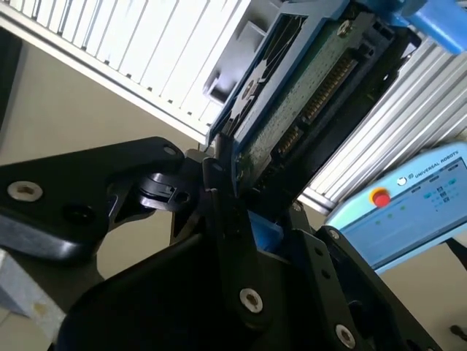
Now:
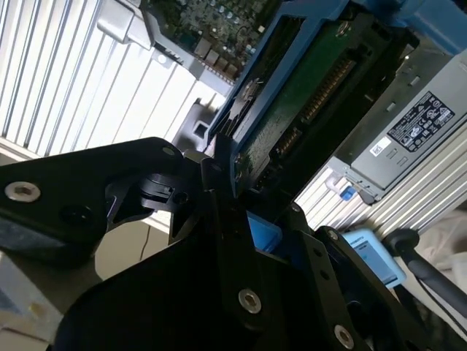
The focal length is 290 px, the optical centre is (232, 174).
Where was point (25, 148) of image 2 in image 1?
[57, 38]
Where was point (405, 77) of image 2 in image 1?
out of view
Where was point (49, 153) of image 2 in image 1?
[85, 47]
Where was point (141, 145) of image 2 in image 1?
on the gripper
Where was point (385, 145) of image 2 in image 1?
out of view
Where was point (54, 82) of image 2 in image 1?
out of view
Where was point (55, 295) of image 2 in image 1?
on the gripper
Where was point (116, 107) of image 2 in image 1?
out of view
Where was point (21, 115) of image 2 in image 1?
out of view
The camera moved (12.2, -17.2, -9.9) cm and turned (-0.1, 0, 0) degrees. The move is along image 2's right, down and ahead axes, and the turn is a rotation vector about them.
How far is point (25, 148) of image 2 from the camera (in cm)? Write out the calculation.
In image 1: (57, 38)
Lens distortion: small
Without the rotation = (57, 38) rotated by (0.1, 0, 0) degrees = (57, 37)
Shift in y = 37 - 148 = -111 px
Pixels from centre = 37 - 174 = -137 px
Depth = (focal length * move down - pixels from centre * move ahead) / shift = (290 * (-17.2) - (-137) * (-9.9)) / (-111) = (-4988 - 1356.3) / (-111) = -6344.3 / (-111) = 57.2 cm
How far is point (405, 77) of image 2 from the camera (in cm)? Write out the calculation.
In image 1: out of view, so can't triangulate
Estimated depth: about 37.2 cm
